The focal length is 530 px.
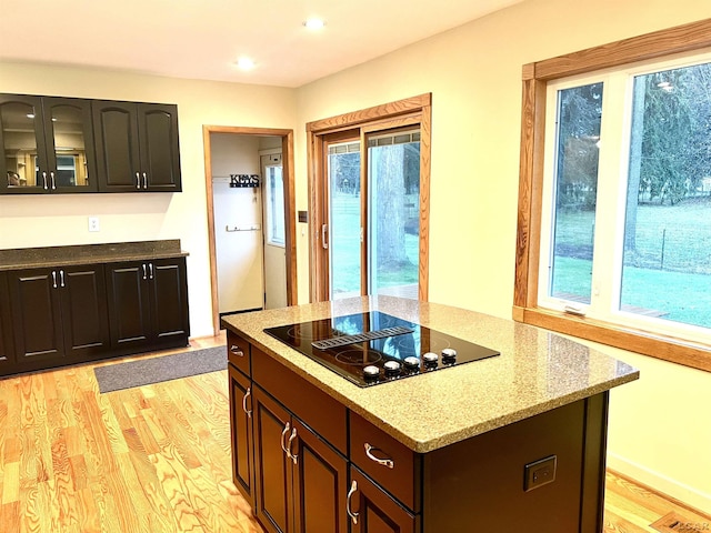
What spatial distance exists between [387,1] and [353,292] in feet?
9.01

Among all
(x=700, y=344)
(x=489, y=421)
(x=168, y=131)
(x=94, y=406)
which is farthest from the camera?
(x=168, y=131)

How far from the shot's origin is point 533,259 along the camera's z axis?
305 centimetres

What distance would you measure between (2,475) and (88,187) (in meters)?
2.40

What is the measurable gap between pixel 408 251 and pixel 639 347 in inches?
77.9

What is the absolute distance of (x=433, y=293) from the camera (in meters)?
3.82

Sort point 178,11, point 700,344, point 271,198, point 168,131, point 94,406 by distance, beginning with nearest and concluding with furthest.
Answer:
point 700,344
point 178,11
point 94,406
point 168,131
point 271,198

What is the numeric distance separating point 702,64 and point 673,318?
115cm

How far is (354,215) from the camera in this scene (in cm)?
491

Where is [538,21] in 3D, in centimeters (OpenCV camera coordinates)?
(100, -134, 286)

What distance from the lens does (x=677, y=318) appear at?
2492 mm

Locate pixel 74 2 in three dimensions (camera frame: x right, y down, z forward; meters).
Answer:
(-1.53, -1.44, 2.87)

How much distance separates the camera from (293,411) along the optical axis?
184 centimetres

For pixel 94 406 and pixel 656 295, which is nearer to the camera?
pixel 656 295

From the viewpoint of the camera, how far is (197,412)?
353cm

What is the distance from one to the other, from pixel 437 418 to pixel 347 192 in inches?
151

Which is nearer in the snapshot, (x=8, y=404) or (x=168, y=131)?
(x=8, y=404)

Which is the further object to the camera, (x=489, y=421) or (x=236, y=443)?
(x=236, y=443)

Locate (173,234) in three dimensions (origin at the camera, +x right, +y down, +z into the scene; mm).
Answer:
(-1720, -300, 4973)

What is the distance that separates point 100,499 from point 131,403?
1.19 meters

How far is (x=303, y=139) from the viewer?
5371 millimetres

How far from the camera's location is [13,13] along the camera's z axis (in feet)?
9.96

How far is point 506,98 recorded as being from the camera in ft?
10.2
